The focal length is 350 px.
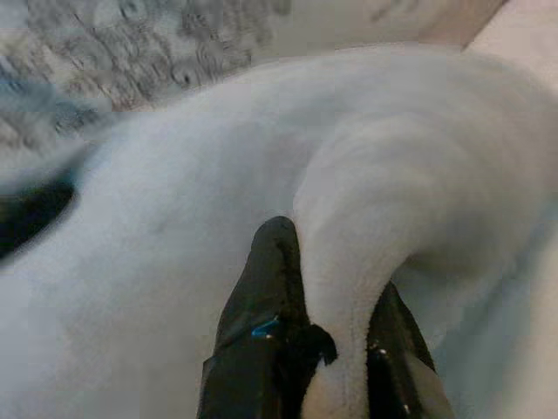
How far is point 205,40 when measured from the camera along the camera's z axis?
380 millimetres

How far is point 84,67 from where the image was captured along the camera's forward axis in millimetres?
324

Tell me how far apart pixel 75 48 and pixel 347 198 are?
34.9cm

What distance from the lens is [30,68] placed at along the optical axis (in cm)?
30.3

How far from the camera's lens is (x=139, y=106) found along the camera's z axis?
13.72 inches

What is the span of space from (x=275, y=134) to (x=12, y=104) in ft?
0.958

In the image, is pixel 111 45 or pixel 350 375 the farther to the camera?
pixel 111 45

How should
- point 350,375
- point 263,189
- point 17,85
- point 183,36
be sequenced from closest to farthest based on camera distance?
point 350,375 → point 263,189 → point 17,85 → point 183,36

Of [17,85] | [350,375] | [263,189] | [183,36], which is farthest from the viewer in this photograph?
[183,36]

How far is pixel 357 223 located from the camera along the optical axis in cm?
6.7

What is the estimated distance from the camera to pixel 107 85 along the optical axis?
334mm

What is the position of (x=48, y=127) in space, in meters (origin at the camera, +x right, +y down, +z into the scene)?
(-0.202, -0.068, 0.309)

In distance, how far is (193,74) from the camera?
0.376 metres

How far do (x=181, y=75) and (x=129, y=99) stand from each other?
6.1cm

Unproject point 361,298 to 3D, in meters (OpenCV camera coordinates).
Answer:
(0.014, 0.016, 0.061)

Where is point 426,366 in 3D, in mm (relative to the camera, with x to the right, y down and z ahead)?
(25, 27, 59)

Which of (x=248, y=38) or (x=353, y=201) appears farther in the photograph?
(x=248, y=38)

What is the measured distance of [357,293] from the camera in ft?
0.202

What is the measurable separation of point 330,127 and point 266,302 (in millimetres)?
69

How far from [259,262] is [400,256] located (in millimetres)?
27

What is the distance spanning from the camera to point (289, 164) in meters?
0.111

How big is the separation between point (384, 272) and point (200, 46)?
377 mm

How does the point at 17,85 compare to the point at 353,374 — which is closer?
the point at 353,374
